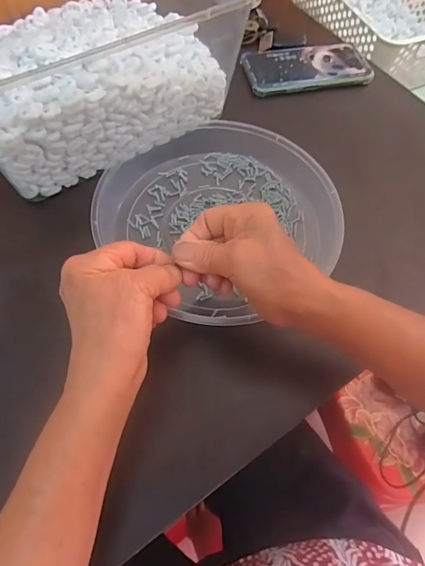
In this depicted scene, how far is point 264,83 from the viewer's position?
49.8 cm

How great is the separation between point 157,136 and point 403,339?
1.072 ft

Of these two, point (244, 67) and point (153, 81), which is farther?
point (244, 67)

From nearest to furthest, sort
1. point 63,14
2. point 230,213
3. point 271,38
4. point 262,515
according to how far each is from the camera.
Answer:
point 230,213 < point 262,515 < point 63,14 < point 271,38

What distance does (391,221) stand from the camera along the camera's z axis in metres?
0.42

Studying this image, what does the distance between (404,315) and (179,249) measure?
16.2 cm

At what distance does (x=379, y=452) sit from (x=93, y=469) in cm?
52.8

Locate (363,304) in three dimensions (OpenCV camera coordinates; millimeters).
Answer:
(100, 14, 256)

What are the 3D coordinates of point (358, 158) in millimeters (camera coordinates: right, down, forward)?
(170, -146, 452)

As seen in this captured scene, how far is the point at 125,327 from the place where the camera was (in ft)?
0.75

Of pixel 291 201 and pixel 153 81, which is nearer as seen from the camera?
pixel 153 81

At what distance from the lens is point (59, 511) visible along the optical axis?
20.2 cm

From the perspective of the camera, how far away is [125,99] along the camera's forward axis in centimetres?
36.4

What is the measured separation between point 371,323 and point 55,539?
0.22m

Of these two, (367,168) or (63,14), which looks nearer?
(367,168)

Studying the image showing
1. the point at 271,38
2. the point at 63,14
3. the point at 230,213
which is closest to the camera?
the point at 230,213

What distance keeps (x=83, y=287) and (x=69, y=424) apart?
79 millimetres

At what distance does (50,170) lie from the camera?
1.258ft

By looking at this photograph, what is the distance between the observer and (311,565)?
1.107ft

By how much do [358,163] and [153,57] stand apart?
0.824 feet

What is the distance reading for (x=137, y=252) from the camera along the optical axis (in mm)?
279

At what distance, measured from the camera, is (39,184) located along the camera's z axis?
1.281 feet

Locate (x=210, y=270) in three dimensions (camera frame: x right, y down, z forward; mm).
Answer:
(-1, -9, 282)
